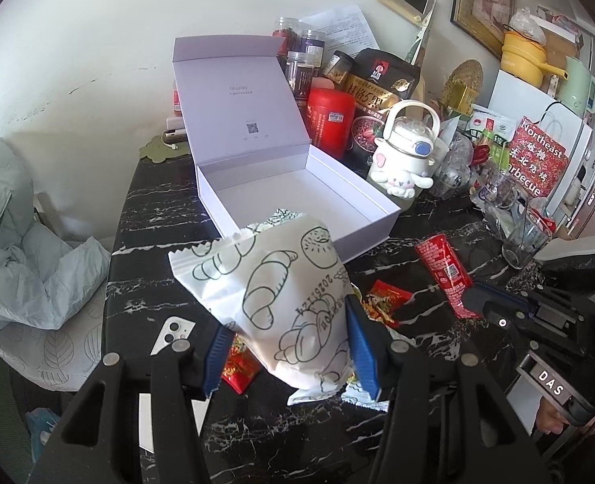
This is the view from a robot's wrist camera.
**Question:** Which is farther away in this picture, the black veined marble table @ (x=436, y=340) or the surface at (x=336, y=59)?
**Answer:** the surface at (x=336, y=59)

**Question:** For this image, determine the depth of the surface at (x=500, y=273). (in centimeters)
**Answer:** approx. 35.6 cm

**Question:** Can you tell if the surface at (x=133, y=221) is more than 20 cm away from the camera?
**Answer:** yep

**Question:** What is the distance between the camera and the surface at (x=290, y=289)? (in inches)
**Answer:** approx. 3.6 in

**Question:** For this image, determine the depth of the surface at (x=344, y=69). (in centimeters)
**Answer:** approx. 48.7 cm

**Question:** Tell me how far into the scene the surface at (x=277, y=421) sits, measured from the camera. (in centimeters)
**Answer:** approx. 17.9 cm

